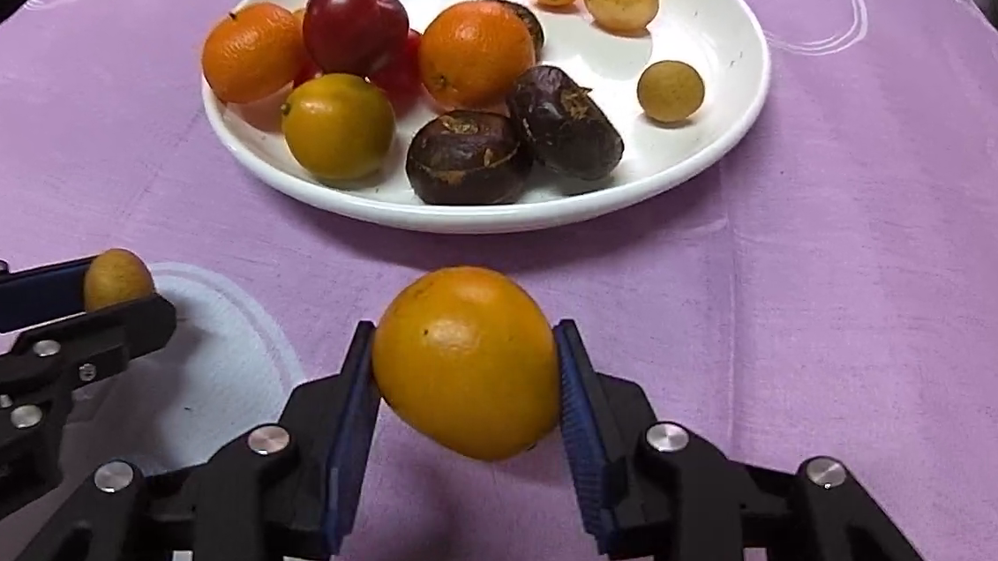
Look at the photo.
If you walked around to the far side and faced the camera, would the yellow-orange citrus located at <338, 126> be on your left or right relative to the small tan round fruit located at <671, 93>?
=> Right
In a depth map from this camera where larger values mean farther, would the larger orange fruit located at <468, 362> have a smaller value than the small tan round fruit located at <671, 93>?
=> Yes
Which direction, left or right as seen by the camera, moves the yellow-orange citrus located at <338, 126> horizontally farther from the small tan round fruit located at <671, 93>?
=> Left
